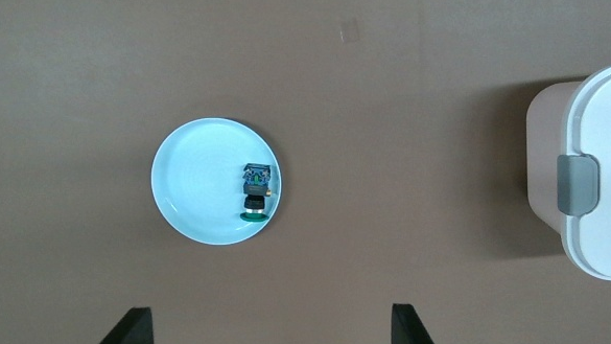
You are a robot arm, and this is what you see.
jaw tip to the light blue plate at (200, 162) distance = 437 millimeters
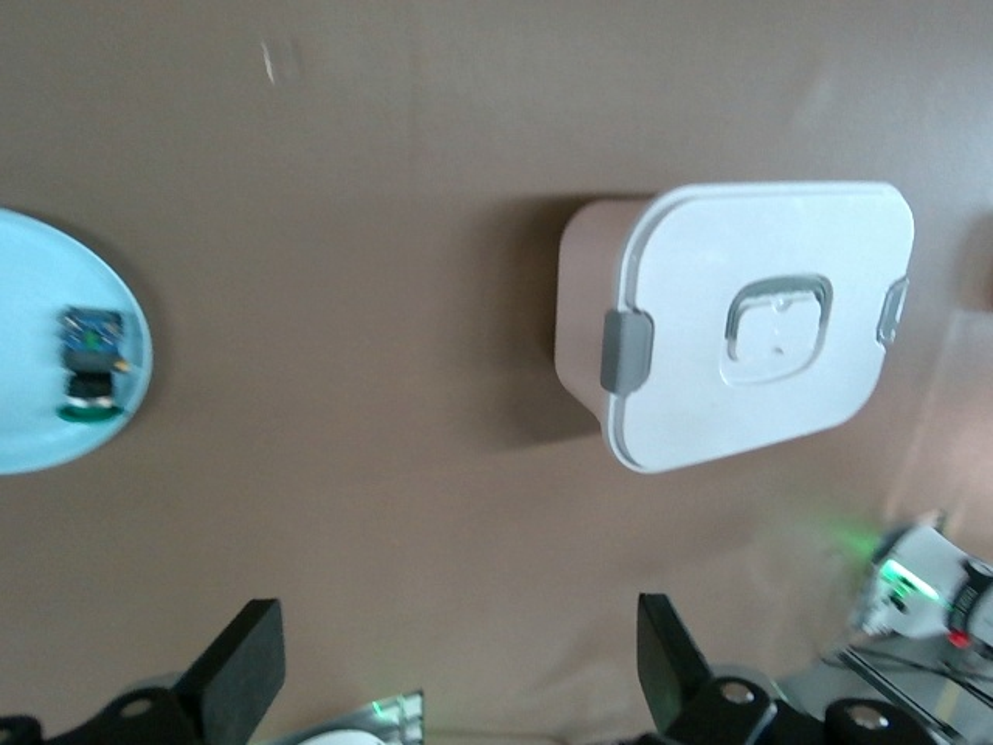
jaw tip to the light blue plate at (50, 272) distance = 403 millimeters
